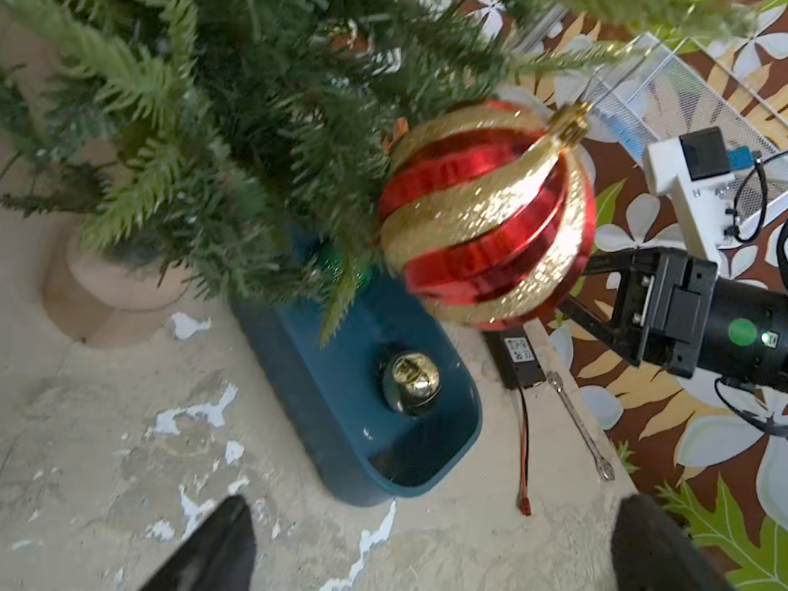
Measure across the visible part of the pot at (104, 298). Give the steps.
Real size ≈ 5.6 cm
Edge pixels: (83, 343), (119, 264)
Apparent size = sqrt((119 - 83)^2 + (343 - 264)^2) = 87 px
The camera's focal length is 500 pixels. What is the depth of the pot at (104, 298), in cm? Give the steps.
Distance from the camera = focal length * real size / apparent size = 500 * 5.6 / 87 = 32.2 cm
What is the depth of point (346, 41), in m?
0.21
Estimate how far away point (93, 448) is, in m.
0.30
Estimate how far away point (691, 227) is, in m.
0.32
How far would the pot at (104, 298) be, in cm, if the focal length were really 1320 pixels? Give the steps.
Distance from the camera = focal length * real size / apparent size = 1320 * 5.6 / 87 = 85.0 cm
